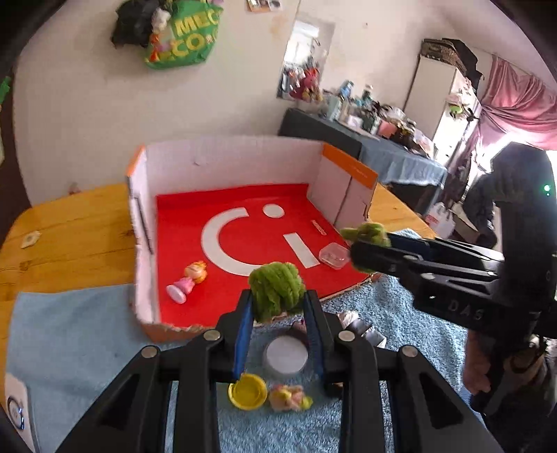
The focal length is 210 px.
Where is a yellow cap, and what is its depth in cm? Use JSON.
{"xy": [247, 392], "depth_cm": 14.4}
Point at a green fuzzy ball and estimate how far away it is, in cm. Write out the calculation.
Position in the image: (277, 291)
Opposite edges: (269, 263), (282, 313)
Span in the image = √((282 - 269)² + (313 - 263)²) = 52 px
Actual span ≈ 3.0 cm
Depth = focal length · actual span / span in the image = 210 · 3.0 / 52 = 12.1 cm
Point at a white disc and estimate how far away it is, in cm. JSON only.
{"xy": [286, 354], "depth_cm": 17.2}
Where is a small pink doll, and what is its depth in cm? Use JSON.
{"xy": [188, 281], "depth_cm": 20.1}
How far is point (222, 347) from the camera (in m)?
0.074
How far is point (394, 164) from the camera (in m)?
0.940
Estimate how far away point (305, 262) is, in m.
0.272
